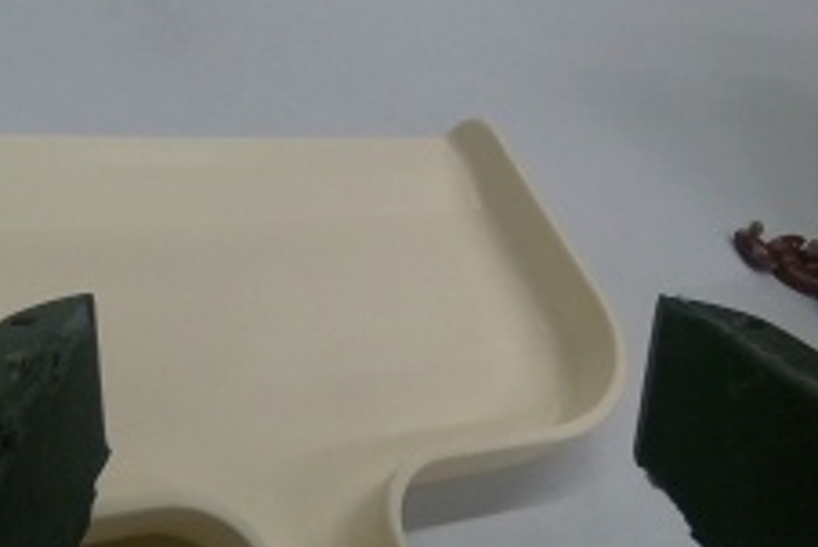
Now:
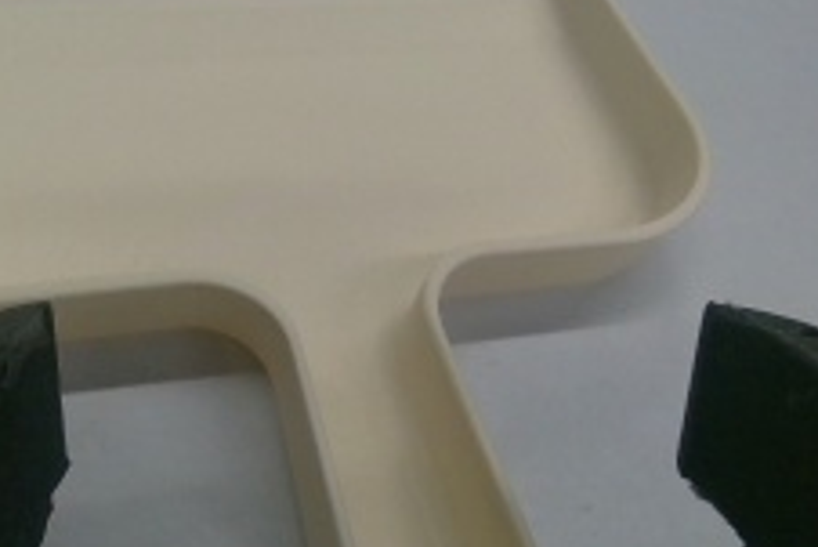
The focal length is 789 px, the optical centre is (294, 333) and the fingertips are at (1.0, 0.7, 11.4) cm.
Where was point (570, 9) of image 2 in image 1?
[488, 183]
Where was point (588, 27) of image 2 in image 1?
[506, 204]
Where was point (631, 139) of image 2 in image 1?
[551, 320]
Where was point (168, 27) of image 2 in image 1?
[108, 190]
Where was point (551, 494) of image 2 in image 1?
out of view
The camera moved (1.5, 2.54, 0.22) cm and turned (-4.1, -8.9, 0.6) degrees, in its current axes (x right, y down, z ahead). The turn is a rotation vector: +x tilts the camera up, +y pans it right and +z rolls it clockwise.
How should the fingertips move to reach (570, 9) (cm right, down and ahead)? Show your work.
Same point in image 1: (488, 183)
Lens distortion: small
Without the rotation = (488, 183) rotated by (4.1, 8.9, -0.6) degrees = (627, 111)
Disparity in y = 111 - 9 = 102 px
Pixels from centre = 111 - 333 = -222 px
Depth = (focal length * move down - pixels from centre * move ahead) / disparity = (789 * 2.54 - (-222) * 0.22) / 102 = (2004.06 - (-48.84)) / 102 = 2052.9 / 102 = 20.1 cm
Right of the camera = (x - centre x) * depth / focal length = (570 - 294) * 20.1 / 789 = 7.0 cm
Down from the camera = (y - centre y) * depth / focal length = (9 - 333) * 20.1 / 789 = -8.3 cm
From the fingertips = (right, down, depth) - fingertips = (7.0, -8.3, 20.1) - (1.0, 0.7, 11.4) = (6.0, -9.0, 8.7) cm
Between the fingers? no
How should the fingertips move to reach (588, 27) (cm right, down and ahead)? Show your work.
Same point in image 1: (506, 204)
Lens distortion: small
Without the rotation = (506, 204) rotated by (4.1, 8.9, -0.6) degrees = (647, 133)
Disparity in y = 133 - 27 = 106 px
Pixels from centre = 133 - 333 = -200 px
Depth = (focal length * move down - pixels from centre * move ahead) / disparity = (789 * 2.54 - (-200) * 0.22) / 106 = (2004.06 - (-44)) / 106 = 2048.06 / 106 = 19.3 cm
Right of the camera = (x - centre x) * depth / focal length = (588 - 294) * 19.3 / 789 = 7.2 cm
Down from the camera = (y - centre y) * depth / focal length = (27 - 333) * 19.3 / 789 = -7.5 cm
From the fingertips = (right, down, depth) - fingertips = (7.2, -7.5, 19.3) - (1.0, 0.7, 11.4) = (6.2, -8.2, 7.9) cm
Between the fingers? no
